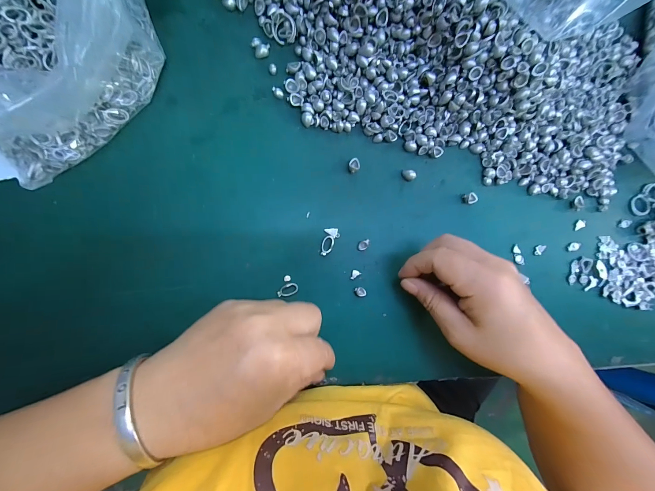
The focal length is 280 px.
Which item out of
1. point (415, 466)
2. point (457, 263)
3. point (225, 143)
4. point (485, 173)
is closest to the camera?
point (415, 466)

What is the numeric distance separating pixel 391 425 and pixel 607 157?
12.93 inches

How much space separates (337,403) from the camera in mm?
198

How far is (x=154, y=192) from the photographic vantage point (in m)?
0.229

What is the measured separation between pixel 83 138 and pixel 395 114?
252 mm

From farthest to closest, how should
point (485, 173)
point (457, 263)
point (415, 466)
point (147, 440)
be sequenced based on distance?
1. point (485, 173)
2. point (457, 263)
3. point (415, 466)
4. point (147, 440)

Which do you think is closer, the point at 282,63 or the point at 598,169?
the point at 282,63

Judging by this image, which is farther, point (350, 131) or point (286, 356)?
point (350, 131)

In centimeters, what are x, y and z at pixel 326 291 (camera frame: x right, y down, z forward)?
(-0.1, 4.1, 24.2)

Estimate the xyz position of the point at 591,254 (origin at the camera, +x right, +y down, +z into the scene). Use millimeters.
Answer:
(265, 10, 277)

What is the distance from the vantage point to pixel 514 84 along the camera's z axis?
24.1 cm

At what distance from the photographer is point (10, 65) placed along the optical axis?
0.613 feet

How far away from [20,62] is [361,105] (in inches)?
9.73

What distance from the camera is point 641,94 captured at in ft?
0.924

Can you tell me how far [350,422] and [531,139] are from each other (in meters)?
0.298

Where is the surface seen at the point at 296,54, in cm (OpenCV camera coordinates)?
(-2.8, -16.9, 24.5)

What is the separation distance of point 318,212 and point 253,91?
0.390ft

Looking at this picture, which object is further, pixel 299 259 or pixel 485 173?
pixel 485 173

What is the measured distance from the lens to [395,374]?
0.816ft

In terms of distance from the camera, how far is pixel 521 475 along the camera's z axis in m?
0.168

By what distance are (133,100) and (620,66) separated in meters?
0.466

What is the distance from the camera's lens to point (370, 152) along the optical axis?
0.253 m

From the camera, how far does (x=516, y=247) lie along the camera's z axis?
26.8 centimetres
